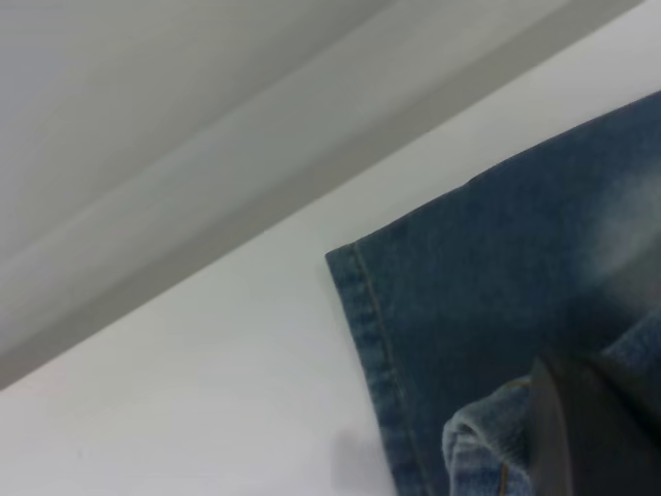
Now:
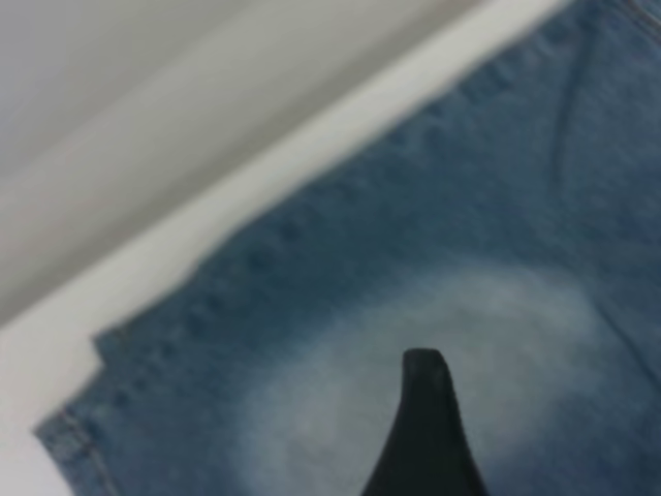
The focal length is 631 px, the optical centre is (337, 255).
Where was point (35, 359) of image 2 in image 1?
[261, 278]
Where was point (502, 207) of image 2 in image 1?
out of view
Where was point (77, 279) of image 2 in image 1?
[303, 204]
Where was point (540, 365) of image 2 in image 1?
out of view
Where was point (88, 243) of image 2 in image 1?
[305, 172]
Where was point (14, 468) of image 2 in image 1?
[239, 381]
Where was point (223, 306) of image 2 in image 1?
[458, 237]
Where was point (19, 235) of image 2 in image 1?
[241, 159]
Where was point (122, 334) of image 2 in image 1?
[349, 259]
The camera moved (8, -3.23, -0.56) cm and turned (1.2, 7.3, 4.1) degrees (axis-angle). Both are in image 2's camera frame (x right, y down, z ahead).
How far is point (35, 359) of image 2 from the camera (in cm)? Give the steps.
Same point in image 1: (261, 278)
Lens distortion: small
Without the rotation = (261, 278) rotated by (-1.2, -7.3, -4.1) degrees = (180, 300)
Parallax in x = 180 - 35 = 145 px
Pixels from centre = 180 - 337 = -157 px
Depth = (focal length * move right - pixels from centre * move ahead) / parallax = (631 * 8 - (-157) * (-0.56)) / 145 = (5048 - 87.92) / 145 = 4960.08 / 145 = 34.2 cm
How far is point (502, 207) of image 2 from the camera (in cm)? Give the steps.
Same point in image 1: out of view, so can't triangulate
Estimated depth ~ 33.2 cm
